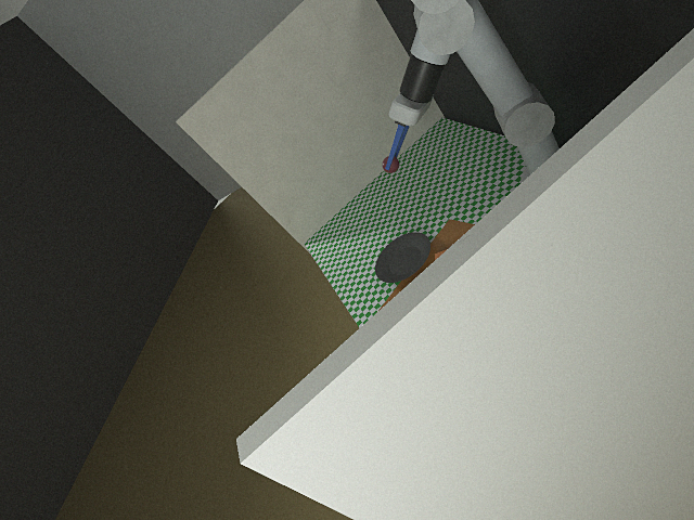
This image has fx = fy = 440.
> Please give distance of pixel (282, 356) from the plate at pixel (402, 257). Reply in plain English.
1.702 m or so.
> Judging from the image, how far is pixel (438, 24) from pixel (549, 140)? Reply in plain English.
Around 0.350 m.
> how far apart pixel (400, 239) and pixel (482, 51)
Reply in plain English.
Just about 0.526 m.
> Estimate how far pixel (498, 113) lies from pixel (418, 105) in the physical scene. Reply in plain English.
Straight line: 0.191 m.
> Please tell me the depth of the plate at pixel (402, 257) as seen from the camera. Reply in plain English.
Maybe 1.168 m.
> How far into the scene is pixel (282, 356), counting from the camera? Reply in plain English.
About 2.667 m from the camera.
